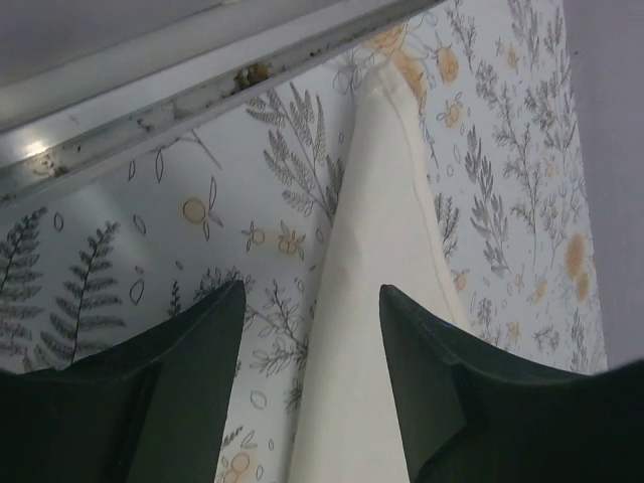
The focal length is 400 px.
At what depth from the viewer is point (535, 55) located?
269 mm

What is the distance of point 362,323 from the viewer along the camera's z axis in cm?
19.2

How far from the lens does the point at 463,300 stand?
0.247 meters

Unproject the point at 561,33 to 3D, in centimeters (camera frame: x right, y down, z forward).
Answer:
(18.3, -15.6, 28.7)

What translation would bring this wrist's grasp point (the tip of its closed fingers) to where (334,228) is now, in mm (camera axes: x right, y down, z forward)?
(10, -25, 22)

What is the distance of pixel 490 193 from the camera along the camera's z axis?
252 mm

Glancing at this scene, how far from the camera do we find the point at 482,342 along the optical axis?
0.299ft

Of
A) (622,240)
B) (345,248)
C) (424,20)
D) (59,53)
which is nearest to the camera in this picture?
(59,53)

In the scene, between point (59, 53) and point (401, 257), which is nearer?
point (59, 53)

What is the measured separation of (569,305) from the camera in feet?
1.160

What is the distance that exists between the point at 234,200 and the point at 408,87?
0.096m

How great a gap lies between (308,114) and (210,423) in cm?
12.0

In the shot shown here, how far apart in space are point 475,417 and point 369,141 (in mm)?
132

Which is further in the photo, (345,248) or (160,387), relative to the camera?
(345,248)

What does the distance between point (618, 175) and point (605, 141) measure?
34 mm

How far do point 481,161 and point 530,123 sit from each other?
6.7cm

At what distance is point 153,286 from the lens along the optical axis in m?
0.134

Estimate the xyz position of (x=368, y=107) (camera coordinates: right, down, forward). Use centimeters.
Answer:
(2.4, -6.0, 17.2)

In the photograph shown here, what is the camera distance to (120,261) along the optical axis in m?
0.128

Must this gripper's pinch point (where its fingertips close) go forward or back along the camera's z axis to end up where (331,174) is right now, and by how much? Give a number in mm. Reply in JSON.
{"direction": "forward", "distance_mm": 24}

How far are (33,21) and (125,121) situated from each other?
33 mm

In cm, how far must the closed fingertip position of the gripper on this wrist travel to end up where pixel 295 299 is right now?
2.2

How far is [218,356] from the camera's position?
11.3 cm

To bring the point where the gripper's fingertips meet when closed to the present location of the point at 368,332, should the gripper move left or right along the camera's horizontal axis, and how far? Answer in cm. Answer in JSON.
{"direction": "right", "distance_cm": 2.9}

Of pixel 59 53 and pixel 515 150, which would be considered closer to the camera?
pixel 59 53

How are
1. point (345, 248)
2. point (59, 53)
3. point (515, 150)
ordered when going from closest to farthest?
1. point (59, 53)
2. point (345, 248)
3. point (515, 150)

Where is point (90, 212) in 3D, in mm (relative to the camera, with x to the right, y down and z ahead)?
(-69, -10, 121)
